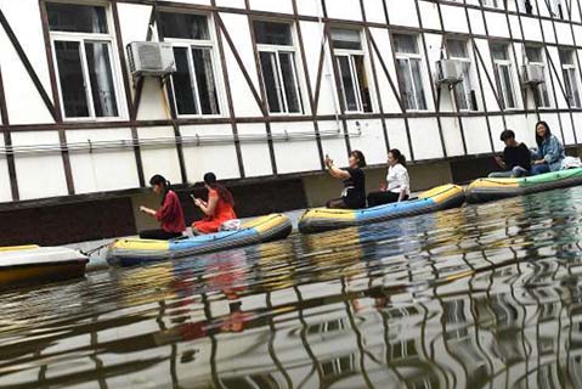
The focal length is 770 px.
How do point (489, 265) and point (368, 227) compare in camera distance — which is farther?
point (368, 227)

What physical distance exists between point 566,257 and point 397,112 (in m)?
14.5

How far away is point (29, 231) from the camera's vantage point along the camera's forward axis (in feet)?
41.3

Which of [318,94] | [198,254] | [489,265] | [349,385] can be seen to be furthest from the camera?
[318,94]

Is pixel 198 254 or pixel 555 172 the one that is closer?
pixel 198 254

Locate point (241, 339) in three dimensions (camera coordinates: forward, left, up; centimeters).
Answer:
(272, 17, -51)

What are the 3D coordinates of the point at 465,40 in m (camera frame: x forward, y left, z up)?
(20.46, -4.72, 4.15)

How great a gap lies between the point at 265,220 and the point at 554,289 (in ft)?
33.2

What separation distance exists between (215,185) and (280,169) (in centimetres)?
317

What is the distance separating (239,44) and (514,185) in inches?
235

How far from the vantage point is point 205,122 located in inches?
564

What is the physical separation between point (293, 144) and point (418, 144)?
12.7ft

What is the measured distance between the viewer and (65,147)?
12.6m

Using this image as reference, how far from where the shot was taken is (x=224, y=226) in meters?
12.3

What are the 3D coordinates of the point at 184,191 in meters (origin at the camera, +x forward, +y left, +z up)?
(13.96, 1.92, 0.05)

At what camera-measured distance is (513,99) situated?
21.4m

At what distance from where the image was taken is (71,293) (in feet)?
24.1

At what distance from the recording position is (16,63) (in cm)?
1236

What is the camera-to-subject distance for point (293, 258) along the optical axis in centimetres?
723

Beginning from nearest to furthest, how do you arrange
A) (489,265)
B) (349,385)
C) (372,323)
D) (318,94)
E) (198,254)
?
(349,385), (372,323), (489,265), (198,254), (318,94)

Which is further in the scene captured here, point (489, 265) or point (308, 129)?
point (308, 129)

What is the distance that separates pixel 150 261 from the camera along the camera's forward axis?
1127 centimetres

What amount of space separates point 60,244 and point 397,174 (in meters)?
6.00
